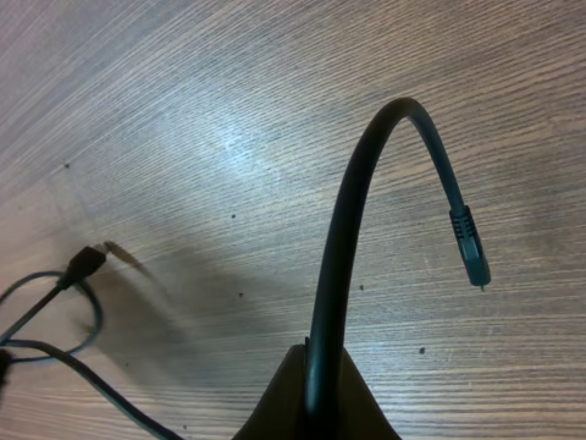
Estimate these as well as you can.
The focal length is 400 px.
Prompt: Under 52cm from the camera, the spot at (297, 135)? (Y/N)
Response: Y

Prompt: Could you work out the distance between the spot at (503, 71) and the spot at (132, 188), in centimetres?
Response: 28.1cm

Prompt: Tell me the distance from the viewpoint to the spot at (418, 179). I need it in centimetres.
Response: 21.9cm

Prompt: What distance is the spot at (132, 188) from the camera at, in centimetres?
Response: 33.4cm

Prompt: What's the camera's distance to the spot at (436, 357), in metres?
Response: 0.243m

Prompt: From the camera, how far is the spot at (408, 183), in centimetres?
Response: 22.3cm

